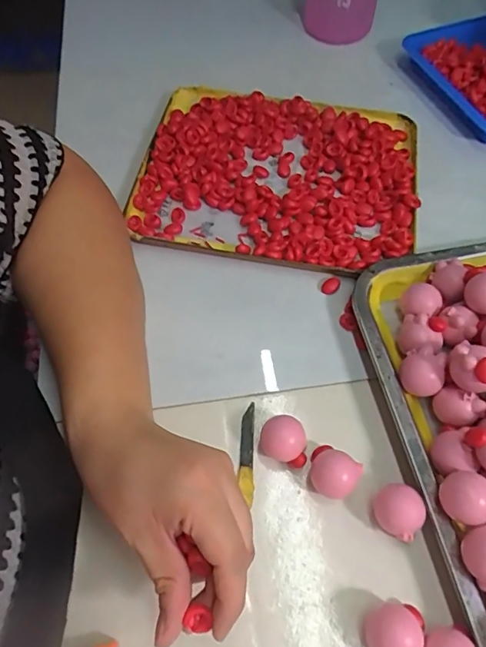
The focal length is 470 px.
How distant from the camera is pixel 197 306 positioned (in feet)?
1.22

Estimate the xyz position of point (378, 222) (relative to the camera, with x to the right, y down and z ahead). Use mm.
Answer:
(119, -89, 412)

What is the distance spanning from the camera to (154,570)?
233 mm

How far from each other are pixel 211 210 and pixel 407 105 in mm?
291

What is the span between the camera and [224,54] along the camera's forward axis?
2.843 feet

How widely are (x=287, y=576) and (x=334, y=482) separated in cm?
6.3

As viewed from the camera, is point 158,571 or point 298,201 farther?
point 298,201

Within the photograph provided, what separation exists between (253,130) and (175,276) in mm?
193

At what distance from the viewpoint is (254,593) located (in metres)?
0.28

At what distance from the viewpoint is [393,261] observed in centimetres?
37.3

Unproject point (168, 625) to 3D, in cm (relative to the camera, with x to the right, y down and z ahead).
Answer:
(-3.5, 14.4, 22.3)

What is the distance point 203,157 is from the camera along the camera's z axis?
0.45 metres

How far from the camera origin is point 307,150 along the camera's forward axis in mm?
465

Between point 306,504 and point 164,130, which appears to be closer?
point 306,504

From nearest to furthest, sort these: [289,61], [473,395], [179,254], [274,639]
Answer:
1. [274,639]
2. [473,395]
3. [179,254]
4. [289,61]

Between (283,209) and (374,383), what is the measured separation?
0.564 ft

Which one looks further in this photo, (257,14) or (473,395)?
(257,14)

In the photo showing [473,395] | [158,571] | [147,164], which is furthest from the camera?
[147,164]

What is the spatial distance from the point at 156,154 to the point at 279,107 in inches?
5.50

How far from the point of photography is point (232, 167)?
44.8cm

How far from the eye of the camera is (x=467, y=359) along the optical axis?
289 mm

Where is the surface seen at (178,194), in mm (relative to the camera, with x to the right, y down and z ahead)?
(-59, -118, 430)

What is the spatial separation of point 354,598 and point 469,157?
1.367ft
